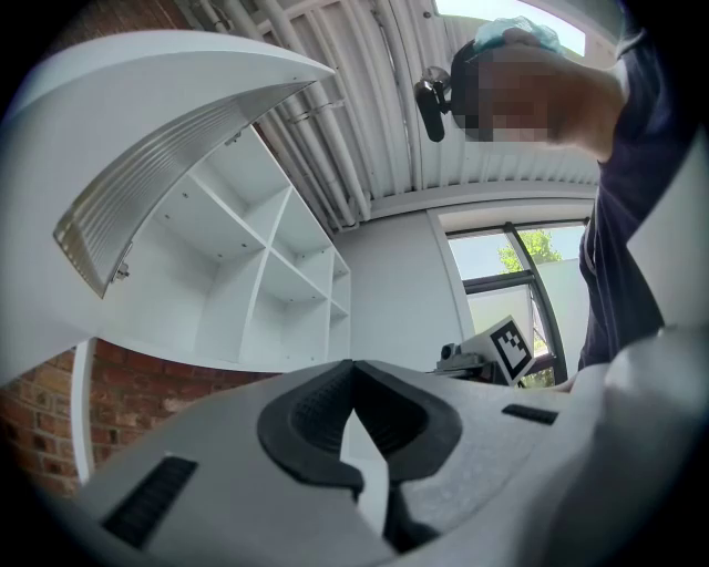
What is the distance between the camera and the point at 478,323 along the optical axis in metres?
1.34

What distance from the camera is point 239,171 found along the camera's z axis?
1.613 ft

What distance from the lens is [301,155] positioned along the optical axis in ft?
3.29

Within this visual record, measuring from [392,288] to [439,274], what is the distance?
16.16 inches

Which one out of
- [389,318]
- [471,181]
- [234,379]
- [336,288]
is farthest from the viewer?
[471,181]

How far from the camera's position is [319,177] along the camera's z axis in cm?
119.9

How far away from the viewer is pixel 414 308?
4.067ft

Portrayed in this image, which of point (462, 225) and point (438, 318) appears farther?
point (462, 225)

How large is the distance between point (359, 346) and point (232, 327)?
101.3 centimetres

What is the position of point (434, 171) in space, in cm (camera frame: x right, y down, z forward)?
(82.8, -114.4, 144.1)

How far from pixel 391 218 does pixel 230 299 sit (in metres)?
1.70

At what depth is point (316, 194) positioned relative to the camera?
4.407ft

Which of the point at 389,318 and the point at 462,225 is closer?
the point at 389,318

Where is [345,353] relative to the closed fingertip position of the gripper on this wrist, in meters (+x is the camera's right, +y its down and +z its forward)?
(-0.062, 0.364, 0.812)

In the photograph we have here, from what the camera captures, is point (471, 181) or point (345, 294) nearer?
point (345, 294)

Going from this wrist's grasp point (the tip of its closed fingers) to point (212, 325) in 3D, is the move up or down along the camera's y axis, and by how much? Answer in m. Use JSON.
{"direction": "down", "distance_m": 0.067}

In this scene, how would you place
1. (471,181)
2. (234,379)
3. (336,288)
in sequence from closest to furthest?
(234,379) → (336,288) → (471,181)

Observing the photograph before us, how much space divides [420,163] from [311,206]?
1.14 meters

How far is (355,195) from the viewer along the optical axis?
1295 millimetres

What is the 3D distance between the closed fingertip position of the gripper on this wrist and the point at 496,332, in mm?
144

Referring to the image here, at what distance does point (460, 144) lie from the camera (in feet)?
3.75

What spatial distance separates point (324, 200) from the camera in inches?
52.70

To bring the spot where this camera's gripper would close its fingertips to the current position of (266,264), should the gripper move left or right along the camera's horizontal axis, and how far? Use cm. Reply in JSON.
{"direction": "left", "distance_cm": 29.9}

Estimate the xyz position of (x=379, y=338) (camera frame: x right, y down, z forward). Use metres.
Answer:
(0.188, 0.424, 1.211)

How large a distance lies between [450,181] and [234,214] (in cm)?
202.7

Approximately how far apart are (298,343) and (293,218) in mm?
581

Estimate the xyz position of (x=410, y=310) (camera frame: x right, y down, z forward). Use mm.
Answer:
(432, 222, 1242)
